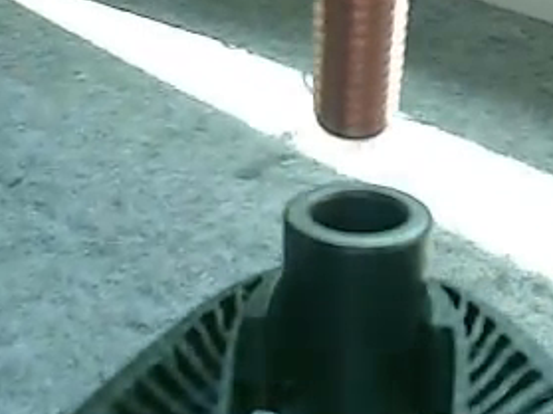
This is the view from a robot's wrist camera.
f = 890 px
In this image, the depth of the point at (274, 64) is roughly 464 millimeters.
In camera coordinates, the point at (183, 107) has a depth of 428 millimeters.
The point at (415, 268) has a depth from the camera of 110 millimeters.
Between the point at (324, 252) and the point at (80, 159), the distance is 302 millimeters.
Measured from the camera, the point at (324, 252) is 108 millimeters away.
